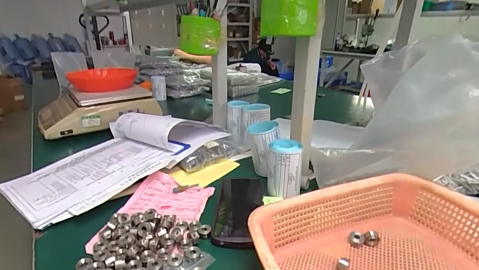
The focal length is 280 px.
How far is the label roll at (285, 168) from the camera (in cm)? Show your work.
Edges: (286, 139), (283, 199)
True span ~ 11.0 cm
Span in the image = sqrt((286 - 283)**2 + (199 - 139)**2) = 60 px
Depth = focal length * true span / span in the image = 280 * 11.0 / 60 = 51.3 cm
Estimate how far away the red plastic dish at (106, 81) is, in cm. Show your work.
Edges: (65, 77), (137, 73)
True span ~ 24.2 cm
Span in the image = sqrt((137 - 65)**2 + (77 - 73)**2) = 72 px
Depth = focal length * true span / span in the image = 280 * 24.2 / 72 = 94.1 cm
